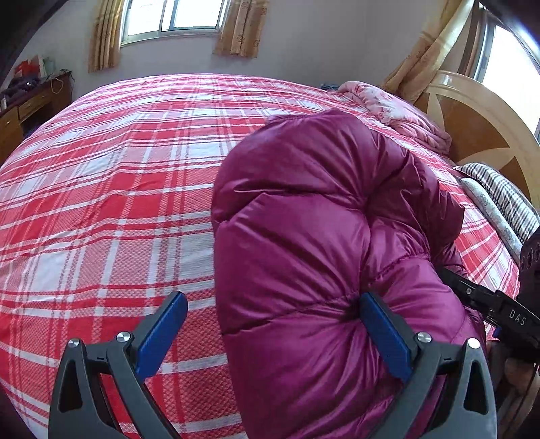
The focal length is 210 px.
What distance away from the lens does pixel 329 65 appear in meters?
1.440

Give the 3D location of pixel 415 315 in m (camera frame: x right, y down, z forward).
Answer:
(0.078, 0.045, 0.087)

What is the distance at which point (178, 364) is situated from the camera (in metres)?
0.101

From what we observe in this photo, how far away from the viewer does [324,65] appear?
4.709ft

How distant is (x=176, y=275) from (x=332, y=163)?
129 mm

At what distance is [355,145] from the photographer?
4.63 inches

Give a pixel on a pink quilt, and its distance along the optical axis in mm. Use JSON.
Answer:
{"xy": [398, 111], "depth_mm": 653}

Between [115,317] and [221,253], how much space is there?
0.092 m

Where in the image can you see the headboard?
(473,128)

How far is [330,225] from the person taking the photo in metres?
0.104

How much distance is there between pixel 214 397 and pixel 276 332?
6.7cm

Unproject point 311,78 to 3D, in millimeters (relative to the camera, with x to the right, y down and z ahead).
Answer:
(372, -1460, 1546)

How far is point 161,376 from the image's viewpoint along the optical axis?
9.3 centimetres

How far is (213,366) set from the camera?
10.6 centimetres

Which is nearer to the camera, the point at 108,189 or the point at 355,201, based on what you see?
the point at 355,201

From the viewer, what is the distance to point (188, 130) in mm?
288

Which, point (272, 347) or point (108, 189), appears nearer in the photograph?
point (272, 347)

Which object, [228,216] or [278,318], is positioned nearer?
[278,318]

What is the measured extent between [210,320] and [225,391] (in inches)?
1.93
